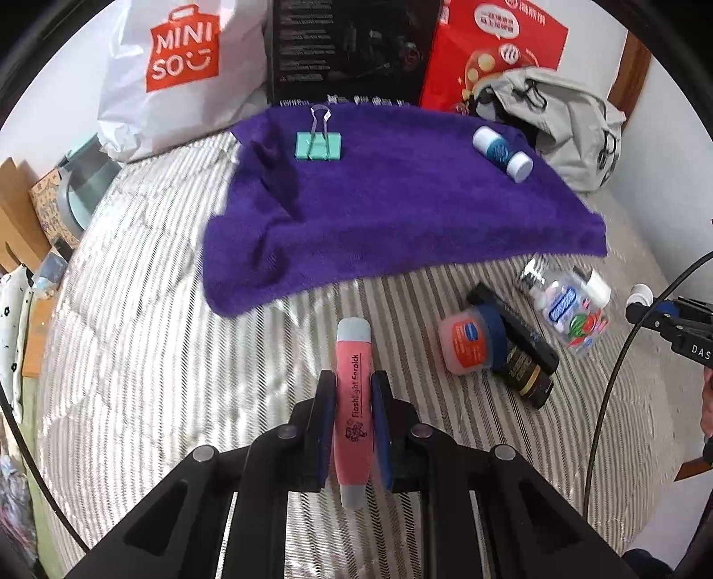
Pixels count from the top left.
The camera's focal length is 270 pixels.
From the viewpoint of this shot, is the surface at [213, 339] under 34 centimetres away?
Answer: Yep.
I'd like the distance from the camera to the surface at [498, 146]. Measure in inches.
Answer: ~9.6 inches.
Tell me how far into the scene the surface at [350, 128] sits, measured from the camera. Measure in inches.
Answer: ~10.1 inches.
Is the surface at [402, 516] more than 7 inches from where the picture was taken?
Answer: Nope.
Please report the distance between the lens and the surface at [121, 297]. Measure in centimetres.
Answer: ~15.2 centimetres.
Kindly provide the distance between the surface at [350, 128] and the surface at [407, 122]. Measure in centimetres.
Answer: ~7.1 centimetres.
